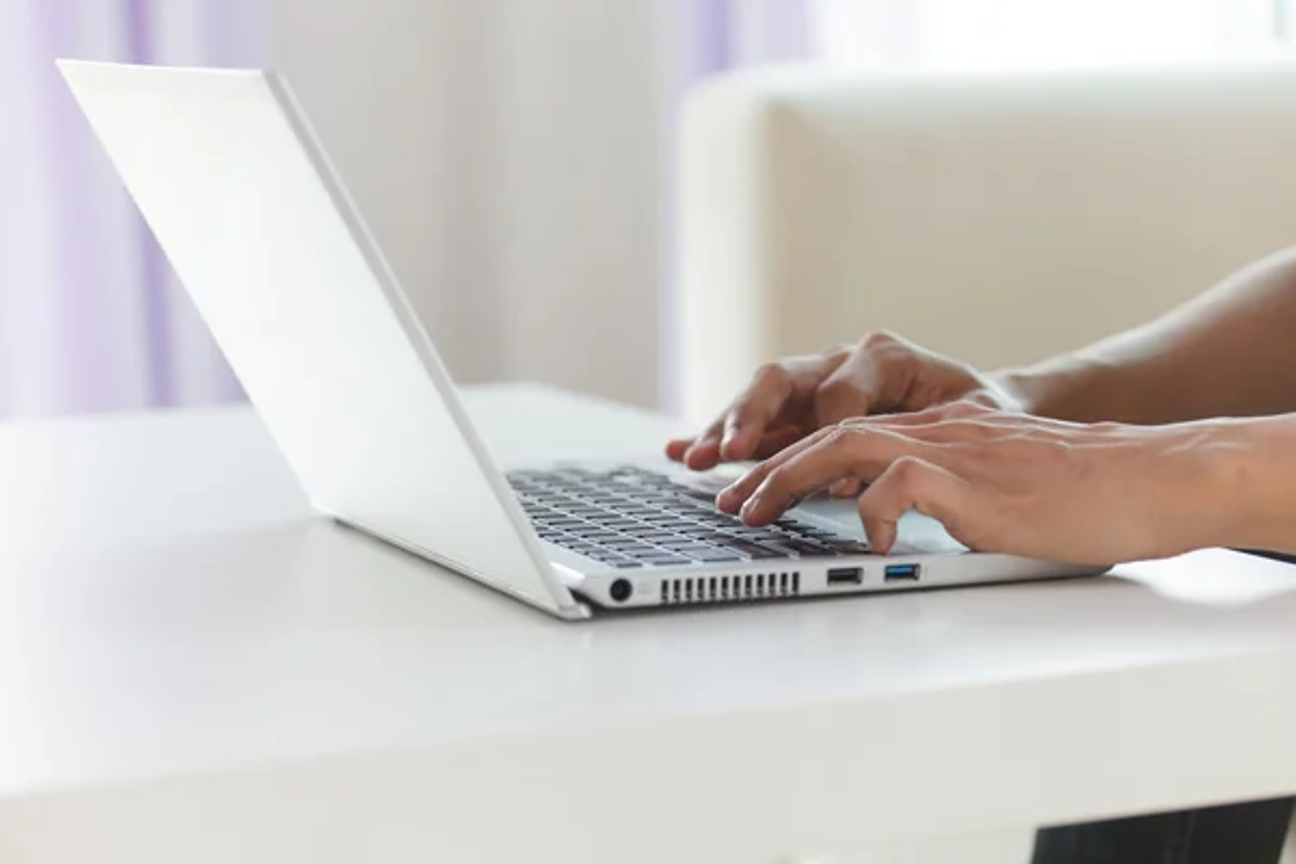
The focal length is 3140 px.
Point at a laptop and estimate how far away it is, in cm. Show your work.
Pixel: (407, 400)
Edge pixels: (61, 63), (1089, 573)
Size in the image = √((1089 - 61)² + (573 - 63)²) = 1148 px
Physical size ≈ 41.0 cm
Depth = focal length · physical size / size in the image = 3140 · 41.0 / 1148 = 112.1 cm
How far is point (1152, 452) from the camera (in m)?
1.12
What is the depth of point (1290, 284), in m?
1.51
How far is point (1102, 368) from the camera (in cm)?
147.3
